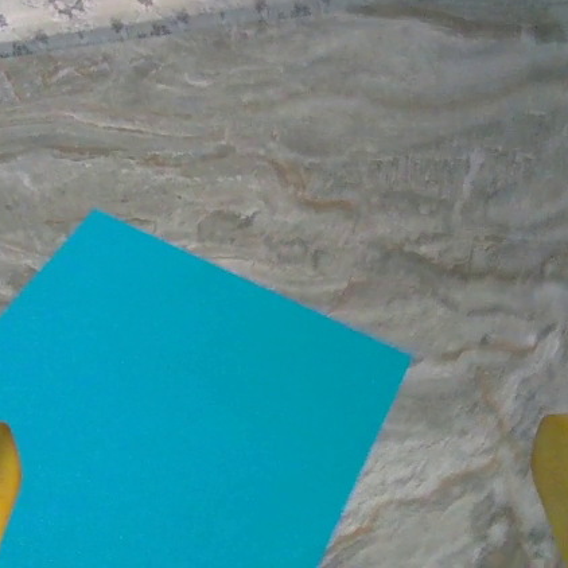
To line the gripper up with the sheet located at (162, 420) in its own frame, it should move 0.050 m left and 0.101 m down.
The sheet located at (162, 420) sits 0.158 m from the gripper's fingertips.
